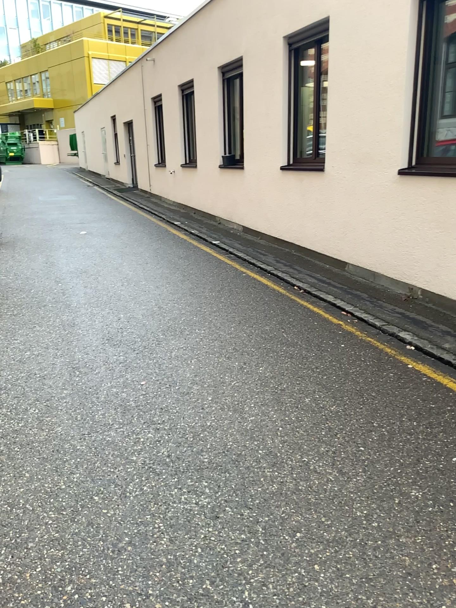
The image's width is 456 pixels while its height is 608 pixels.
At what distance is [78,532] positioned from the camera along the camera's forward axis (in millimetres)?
2078

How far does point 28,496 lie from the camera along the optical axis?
228cm

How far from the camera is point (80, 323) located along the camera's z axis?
4.47m

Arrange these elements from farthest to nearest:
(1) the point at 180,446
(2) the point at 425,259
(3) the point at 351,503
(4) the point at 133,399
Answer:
(2) the point at 425,259 → (4) the point at 133,399 → (1) the point at 180,446 → (3) the point at 351,503

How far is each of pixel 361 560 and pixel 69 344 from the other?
9.16 feet

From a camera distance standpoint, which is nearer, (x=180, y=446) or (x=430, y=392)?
(x=180, y=446)

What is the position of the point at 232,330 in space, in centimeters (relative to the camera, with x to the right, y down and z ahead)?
(5, 29, 440)

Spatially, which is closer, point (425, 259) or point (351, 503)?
point (351, 503)

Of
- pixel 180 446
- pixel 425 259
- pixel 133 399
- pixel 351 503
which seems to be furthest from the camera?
pixel 425 259

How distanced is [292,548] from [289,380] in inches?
61.0

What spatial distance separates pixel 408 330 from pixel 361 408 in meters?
1.55

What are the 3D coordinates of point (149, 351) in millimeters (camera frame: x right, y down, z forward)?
(-599, 420, 3912)

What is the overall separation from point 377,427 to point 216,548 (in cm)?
129

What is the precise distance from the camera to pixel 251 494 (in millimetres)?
2322

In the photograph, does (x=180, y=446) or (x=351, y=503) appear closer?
(x=351, y=503)

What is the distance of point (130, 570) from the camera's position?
190 centimetres

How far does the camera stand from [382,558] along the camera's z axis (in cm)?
197

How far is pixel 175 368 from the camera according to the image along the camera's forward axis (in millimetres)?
3629

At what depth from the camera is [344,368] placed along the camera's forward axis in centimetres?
369

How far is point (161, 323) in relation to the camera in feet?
14.8

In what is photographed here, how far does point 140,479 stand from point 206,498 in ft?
1.14

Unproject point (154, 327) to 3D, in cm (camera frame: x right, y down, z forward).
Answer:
(-63, 27, 441)

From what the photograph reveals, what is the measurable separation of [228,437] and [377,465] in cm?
79
